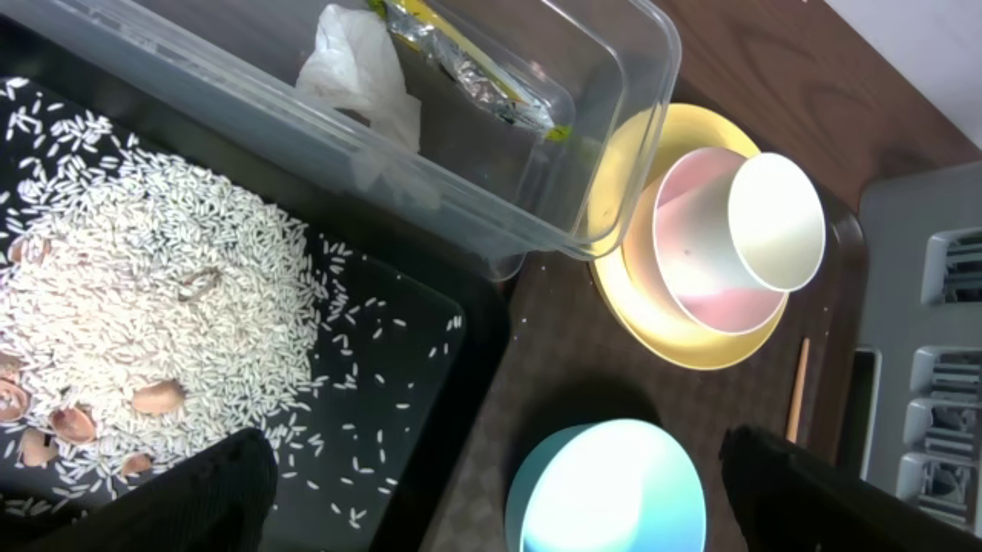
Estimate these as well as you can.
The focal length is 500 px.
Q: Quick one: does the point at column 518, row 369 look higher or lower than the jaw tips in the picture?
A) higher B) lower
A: A
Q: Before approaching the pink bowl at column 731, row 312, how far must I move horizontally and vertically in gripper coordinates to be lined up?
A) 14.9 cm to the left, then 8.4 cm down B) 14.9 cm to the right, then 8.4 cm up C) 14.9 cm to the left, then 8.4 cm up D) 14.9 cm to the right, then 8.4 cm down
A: D
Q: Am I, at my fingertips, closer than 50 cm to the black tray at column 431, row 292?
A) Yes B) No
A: A
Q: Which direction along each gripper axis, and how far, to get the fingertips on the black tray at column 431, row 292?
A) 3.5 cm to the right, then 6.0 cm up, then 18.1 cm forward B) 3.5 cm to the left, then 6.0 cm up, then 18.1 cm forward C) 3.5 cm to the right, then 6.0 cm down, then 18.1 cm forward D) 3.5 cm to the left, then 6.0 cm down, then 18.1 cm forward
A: D
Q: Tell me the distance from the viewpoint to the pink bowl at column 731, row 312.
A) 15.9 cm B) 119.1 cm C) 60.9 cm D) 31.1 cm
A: D
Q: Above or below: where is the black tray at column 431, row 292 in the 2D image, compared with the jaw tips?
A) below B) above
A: B
